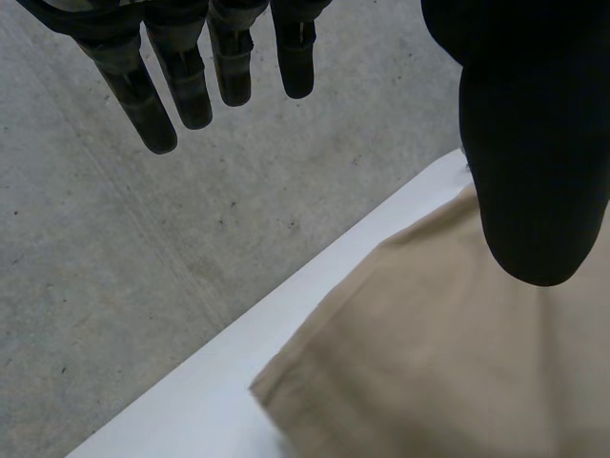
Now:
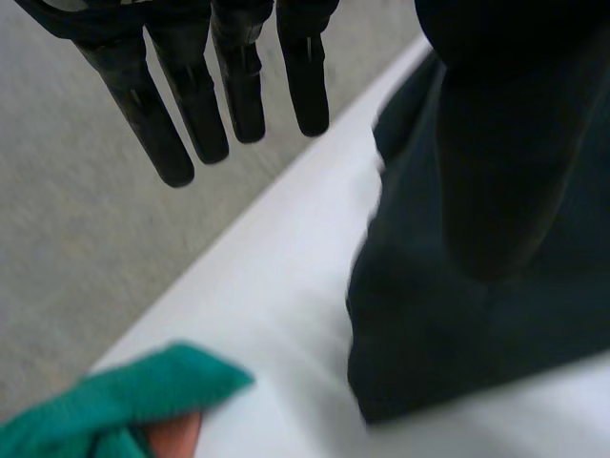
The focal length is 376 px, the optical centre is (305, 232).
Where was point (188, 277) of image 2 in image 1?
[89, 445]
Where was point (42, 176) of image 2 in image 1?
out of view
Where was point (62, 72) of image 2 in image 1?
[5, 208]
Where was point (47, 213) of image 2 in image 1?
out of view
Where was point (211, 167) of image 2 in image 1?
[148, 314]
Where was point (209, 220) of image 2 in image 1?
[134, 373]
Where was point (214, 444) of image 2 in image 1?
out of view
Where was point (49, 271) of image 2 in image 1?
out of view
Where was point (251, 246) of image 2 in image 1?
[157, 427]
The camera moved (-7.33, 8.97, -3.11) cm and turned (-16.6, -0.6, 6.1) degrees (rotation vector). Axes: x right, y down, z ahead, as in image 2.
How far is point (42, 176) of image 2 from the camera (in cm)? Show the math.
Same point in image 1: out of view, so can't triangulate
Depth by eye ≈ 52.5 cm
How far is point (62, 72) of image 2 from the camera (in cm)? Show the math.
Same point in image 1: (5, 208)
Lens distortion: small
Without the rotation = (5, 208) rotated by (16.6, 0.6, -6.1) degrees = (-10, 129)
Shift in x = -10 - 62 = -72 px
Pixels from centre = -10 - 305 = -315 px
Depth = (focal length × move right - pixels from centre × move ahead) / shift = (376 × (-7.33) - (-315) × (-3.11)) / (-72) = (-2756.08 - 979.65) / (-72) = -3735.73 / (-72) = 51.9 cm
